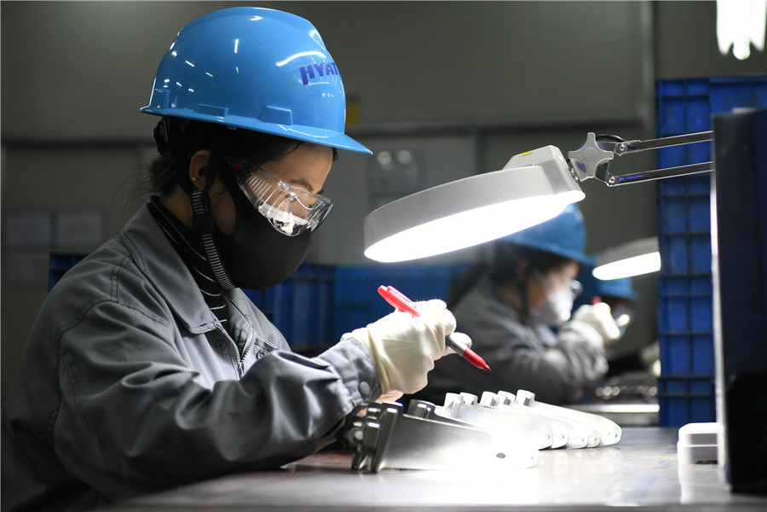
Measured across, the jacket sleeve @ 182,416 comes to 0.5 feet.
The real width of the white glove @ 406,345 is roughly 0.3 feet.
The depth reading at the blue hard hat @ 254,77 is 4.7 feet.
